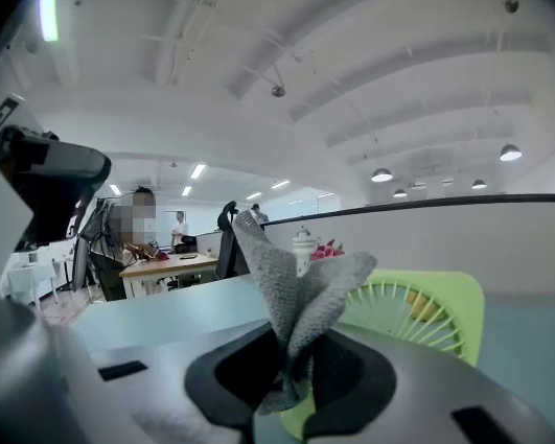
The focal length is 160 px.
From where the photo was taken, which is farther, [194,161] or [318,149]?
[318,149]

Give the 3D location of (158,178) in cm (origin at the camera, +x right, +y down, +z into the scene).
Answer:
(-401.8, -153.0, 470.2)

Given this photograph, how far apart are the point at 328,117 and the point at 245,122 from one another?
1.895m

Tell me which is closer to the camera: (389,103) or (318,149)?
(389,103)

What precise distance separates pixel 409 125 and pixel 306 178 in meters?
3.003

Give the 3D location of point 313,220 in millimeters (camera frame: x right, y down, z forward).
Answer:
(140, -5, 615)

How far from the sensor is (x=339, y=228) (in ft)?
1.713

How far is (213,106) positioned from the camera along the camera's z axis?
2.470 metres

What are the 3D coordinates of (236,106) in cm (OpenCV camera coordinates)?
(-81.7, -223.5, 270.7)

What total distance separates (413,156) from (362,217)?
5668 mm

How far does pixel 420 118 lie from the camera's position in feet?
8.154

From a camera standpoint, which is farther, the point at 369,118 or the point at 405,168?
the point at 405,168

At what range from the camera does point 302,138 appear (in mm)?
3838

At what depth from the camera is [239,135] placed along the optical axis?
9.527ft

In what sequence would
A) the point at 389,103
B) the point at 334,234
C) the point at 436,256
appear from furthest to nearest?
the point at 389,103, the point at 334,234, the point at 436,256

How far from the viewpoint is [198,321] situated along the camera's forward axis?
325 mm

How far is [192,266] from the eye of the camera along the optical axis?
1146mm

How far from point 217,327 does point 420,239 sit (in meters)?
0.549

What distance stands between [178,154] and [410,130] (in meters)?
5.114

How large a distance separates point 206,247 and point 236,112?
258.8 centimetres

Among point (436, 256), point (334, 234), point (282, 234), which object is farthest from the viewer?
point (282, 234)

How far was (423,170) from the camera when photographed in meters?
4.163

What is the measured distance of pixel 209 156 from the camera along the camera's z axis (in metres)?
2.623
